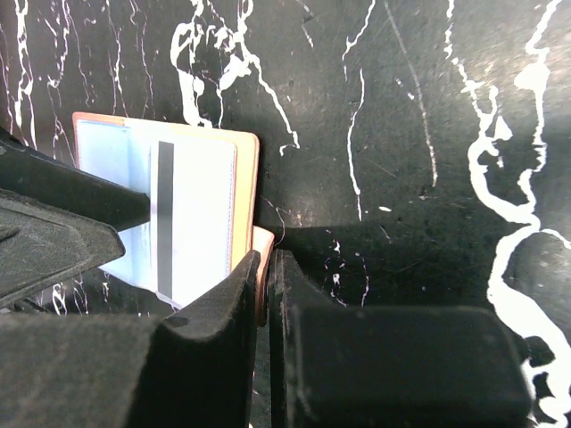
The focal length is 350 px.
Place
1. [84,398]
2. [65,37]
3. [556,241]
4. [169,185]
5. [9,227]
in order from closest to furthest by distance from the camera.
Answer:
[84,398], [556,241], [9,227], [169,185], [65,37]

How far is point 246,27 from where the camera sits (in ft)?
0.48

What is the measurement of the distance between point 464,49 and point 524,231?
0.189 ft

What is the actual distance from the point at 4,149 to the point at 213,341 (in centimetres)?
19.2

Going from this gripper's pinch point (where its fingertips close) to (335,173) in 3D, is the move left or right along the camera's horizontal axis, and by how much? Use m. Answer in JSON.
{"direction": "right", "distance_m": 0.027}

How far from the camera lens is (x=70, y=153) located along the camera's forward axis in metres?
0.26

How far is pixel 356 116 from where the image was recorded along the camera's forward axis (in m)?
0.13

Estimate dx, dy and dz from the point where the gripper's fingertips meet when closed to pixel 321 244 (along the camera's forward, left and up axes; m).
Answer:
(-0.004, -0.023, 0.005)

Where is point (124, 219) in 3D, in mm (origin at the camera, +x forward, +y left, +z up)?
(191, 89, -1)

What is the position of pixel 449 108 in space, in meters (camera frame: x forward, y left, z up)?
(0.110, -0.051, 0.034)

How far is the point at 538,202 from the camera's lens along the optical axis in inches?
3.96

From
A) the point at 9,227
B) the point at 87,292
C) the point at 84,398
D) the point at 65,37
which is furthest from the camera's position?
the point at 87,292

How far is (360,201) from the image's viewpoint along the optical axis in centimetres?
13.2

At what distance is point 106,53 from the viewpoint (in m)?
0.21

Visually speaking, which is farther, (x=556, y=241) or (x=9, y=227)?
(x=9, y=227)

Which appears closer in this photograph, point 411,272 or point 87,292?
point 411,272

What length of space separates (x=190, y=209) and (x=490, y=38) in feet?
0.45

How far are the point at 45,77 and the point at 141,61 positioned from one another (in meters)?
0.12

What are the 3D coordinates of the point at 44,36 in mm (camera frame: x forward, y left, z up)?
(247, 172, 129)

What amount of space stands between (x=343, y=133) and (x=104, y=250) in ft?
0.33

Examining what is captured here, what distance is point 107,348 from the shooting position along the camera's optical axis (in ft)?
0.10

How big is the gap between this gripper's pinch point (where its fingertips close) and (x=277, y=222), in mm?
17

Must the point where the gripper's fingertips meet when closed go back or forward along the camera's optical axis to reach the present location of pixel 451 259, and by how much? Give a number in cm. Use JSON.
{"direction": "back", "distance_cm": 3.2}

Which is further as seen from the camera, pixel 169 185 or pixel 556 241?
pixel 169 185

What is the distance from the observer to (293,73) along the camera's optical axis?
0.455 feet

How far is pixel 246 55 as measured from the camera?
150 millimetres

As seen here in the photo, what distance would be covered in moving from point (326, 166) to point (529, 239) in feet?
0.23
